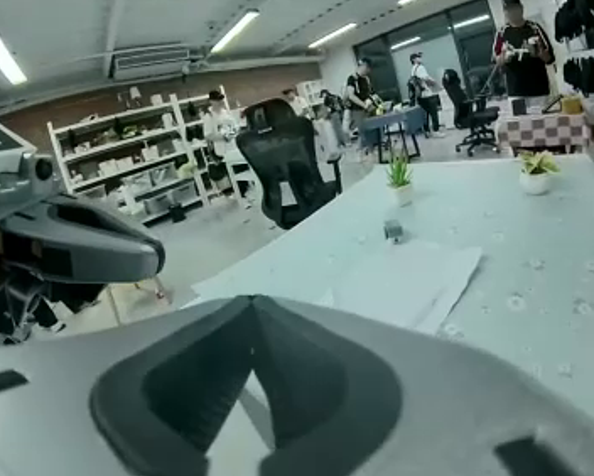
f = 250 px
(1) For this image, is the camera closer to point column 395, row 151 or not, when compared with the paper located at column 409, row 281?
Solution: No.
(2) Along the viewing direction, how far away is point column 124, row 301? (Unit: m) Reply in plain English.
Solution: Its depth is about 1.86 m.
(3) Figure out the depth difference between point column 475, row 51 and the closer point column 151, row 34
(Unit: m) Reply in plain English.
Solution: Just about 1.30 m.
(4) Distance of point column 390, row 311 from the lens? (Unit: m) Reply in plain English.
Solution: I'd say 0.32 m.
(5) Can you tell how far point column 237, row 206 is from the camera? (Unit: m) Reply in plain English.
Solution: It's roughly 3.68 m from the lens.
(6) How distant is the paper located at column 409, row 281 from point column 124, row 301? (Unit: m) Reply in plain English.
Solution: It comes to 2.23 m.
